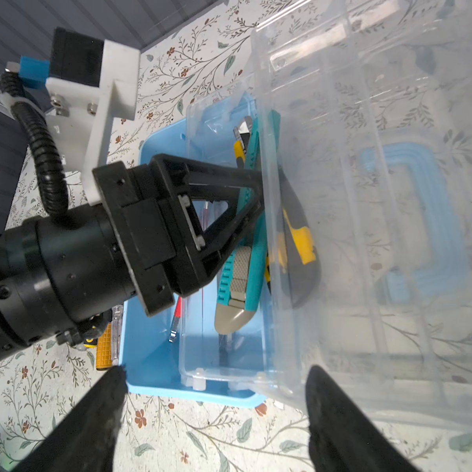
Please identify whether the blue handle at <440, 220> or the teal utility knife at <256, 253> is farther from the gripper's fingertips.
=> the blue handle
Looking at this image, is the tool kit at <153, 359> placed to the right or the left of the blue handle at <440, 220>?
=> left
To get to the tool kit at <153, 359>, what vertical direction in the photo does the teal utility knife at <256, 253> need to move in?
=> down
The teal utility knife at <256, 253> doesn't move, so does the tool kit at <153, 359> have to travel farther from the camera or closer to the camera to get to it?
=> closer
